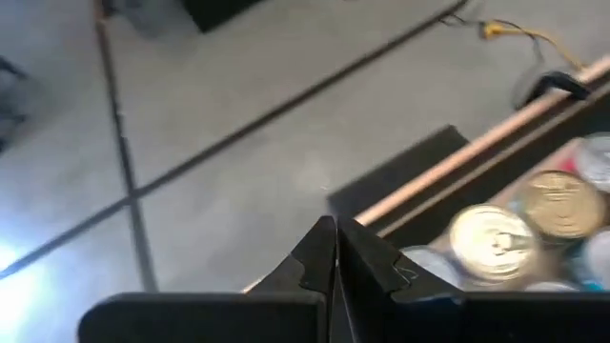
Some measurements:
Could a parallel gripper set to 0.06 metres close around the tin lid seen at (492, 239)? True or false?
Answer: False.
